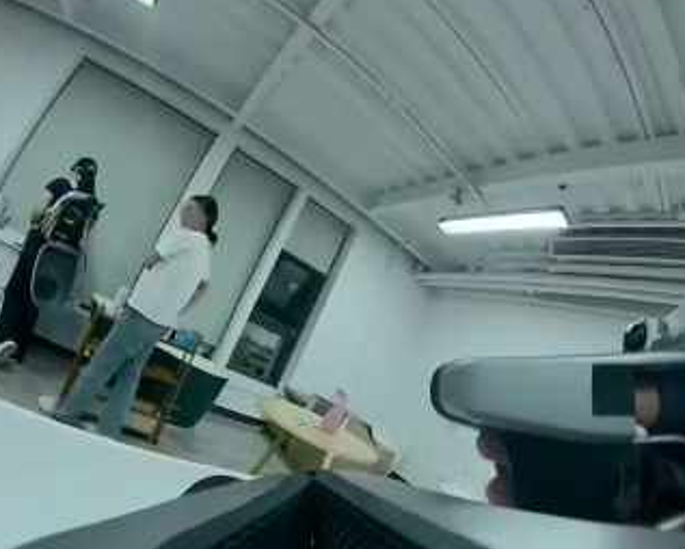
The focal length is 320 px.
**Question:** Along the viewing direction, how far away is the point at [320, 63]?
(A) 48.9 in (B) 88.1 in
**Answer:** (B)

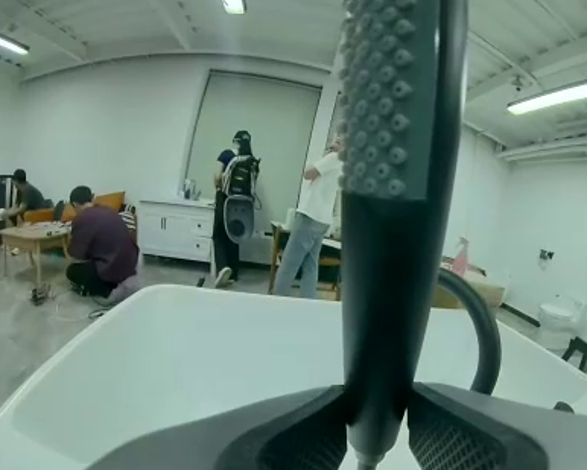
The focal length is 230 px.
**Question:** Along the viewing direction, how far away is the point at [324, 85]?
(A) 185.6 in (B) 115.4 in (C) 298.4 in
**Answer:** (B)

